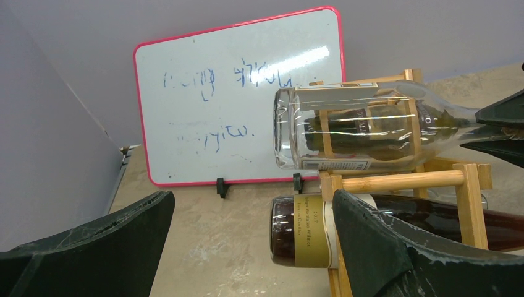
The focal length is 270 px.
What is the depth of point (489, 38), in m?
0.619
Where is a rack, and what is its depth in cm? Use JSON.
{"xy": [442, 172], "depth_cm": 21.1}
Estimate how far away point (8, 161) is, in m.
0.425
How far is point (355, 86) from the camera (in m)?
0.251
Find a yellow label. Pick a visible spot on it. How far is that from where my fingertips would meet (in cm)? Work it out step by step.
Where the fingertips would meet: pixel (251, 196), depth ~ 14.8 cm
Yellow label: pixel (311, 245), depth ~ 24.9 cm
Forward = object depth - fingertip depth = 24.9 - 14.8 = 10.1 cm
Right of the fingertips ~ 5.1 cm
Down from the fingertips ~ 6.4 cm
Total distance = sqrt(forward**2 + right**2 + down**2) = sqrt(10.1**2 + 5.1**2 + 6.4**2) = 13.0 cm
